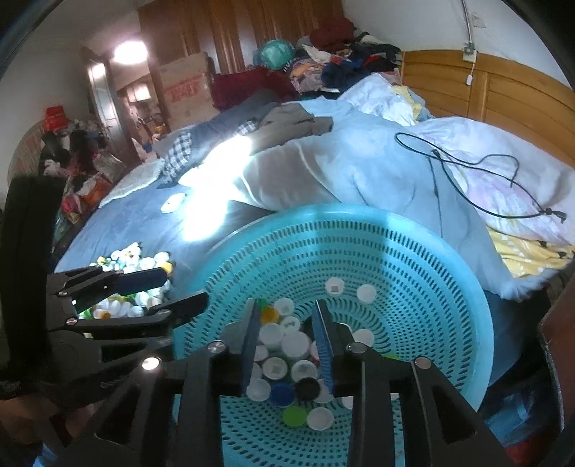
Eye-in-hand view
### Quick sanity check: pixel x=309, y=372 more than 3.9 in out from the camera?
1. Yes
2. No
1

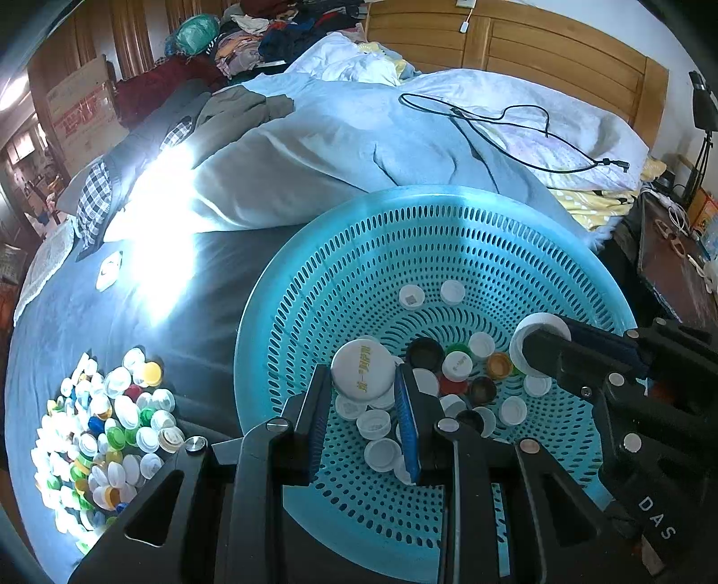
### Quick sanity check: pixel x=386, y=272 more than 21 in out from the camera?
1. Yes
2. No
2

